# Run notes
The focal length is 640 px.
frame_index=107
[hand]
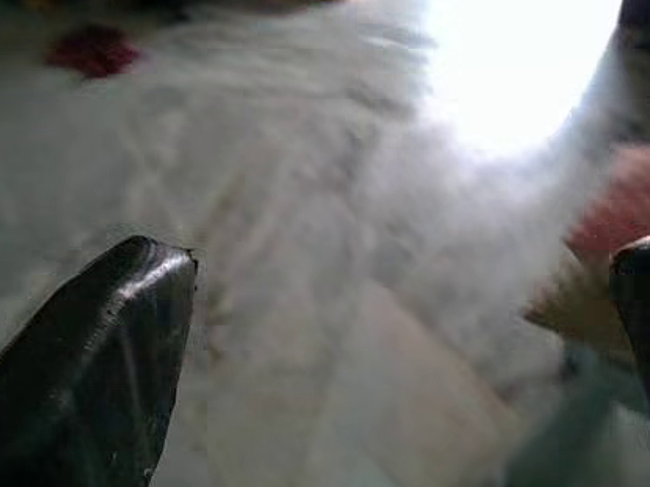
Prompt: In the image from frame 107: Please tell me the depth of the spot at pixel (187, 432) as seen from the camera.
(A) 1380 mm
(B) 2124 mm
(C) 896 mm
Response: (C) 896 mm

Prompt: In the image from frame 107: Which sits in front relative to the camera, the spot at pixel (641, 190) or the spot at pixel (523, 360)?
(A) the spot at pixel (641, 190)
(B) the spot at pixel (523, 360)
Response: (A) the spot at pixel (641, 190)

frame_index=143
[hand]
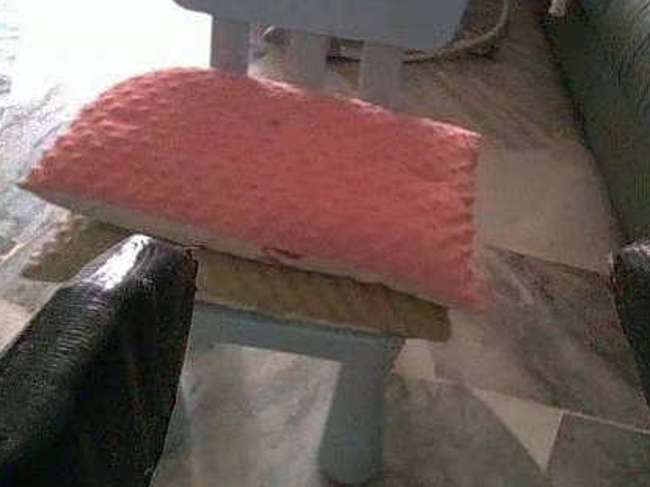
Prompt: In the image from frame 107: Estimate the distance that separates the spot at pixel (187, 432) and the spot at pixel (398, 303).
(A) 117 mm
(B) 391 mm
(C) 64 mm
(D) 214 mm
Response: (B) 391 mm

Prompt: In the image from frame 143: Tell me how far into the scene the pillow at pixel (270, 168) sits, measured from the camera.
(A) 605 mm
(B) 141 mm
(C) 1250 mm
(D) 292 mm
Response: (A) 605 mm

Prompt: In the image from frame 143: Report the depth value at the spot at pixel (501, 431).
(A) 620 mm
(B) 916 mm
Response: (B) 916 mm

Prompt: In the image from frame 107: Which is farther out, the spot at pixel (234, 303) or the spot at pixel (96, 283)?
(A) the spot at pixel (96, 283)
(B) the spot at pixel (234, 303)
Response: (B) the spot at pixel (234, 303)

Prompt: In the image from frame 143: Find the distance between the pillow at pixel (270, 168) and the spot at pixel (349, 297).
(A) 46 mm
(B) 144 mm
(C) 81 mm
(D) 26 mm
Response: (B) 144 mm

